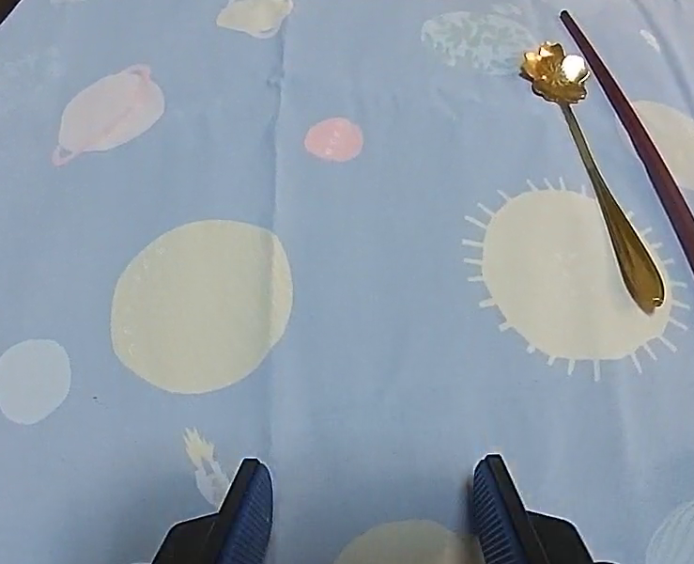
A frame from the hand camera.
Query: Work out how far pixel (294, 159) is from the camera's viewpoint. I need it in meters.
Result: 0.18 metres.
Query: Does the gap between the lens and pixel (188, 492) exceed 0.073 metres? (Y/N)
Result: Y.
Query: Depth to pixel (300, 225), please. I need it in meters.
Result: 0.17 metres.
